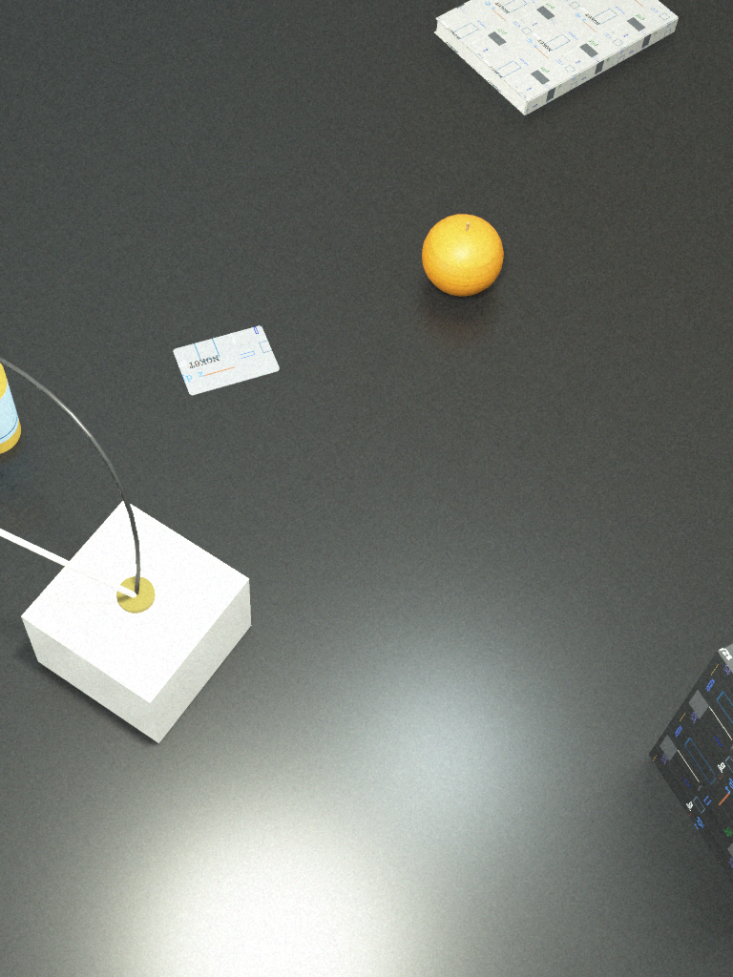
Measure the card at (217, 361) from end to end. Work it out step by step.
True span ≈ 8.5 cm
Edge pixels: (181, 372), (270, 347)
Apparent span = √((270 − 181)² + (372 − 347)²) = 92 px
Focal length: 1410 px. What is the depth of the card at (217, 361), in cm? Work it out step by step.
Distance = focal length × true span ÷ apparent span = 1410 × 8.5 ÷ 92 = 130.3 cm
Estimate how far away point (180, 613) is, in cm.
106.4
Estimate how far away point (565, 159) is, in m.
1.438
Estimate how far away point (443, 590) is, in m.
1.185
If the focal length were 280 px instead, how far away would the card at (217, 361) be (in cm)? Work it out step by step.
Distance = focal length × true span ÷ apparent span = 280 × 8.5 ÷ 92 = 25.9 cm
